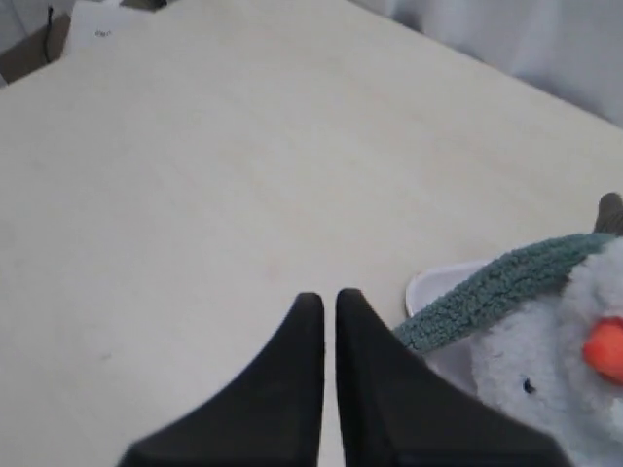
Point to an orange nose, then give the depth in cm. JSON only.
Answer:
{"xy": [605, 351], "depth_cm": 20.9}

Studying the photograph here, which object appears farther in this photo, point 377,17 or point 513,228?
point 377,17

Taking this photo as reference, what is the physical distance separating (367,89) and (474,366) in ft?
1.17

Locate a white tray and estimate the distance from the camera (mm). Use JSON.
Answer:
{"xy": [433, 283], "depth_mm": 413}

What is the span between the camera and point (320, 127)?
0.53 meters

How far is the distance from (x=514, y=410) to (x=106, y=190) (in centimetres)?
39.6

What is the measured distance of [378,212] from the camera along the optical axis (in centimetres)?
45.9

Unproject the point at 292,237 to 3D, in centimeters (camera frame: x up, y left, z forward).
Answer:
(-2.2, 1.7, 44.0)

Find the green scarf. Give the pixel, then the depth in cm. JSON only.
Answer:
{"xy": [496, 289], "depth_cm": 30.4}

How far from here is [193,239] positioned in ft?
1.44

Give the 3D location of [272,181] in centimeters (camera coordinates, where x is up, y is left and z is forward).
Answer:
(3.3, 3.9, 48.1)

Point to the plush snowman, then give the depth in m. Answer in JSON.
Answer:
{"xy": [540, 384], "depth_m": 0.267}

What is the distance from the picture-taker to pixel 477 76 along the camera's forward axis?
1.925ft

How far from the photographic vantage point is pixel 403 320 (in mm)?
393

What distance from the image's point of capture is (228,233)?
0.44m

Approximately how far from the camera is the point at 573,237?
28.2 centimetres

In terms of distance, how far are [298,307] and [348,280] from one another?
0.31m

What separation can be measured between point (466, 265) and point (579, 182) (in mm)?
167

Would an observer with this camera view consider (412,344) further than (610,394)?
Yes

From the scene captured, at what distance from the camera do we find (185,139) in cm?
51.6

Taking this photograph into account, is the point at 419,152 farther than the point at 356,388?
Yes
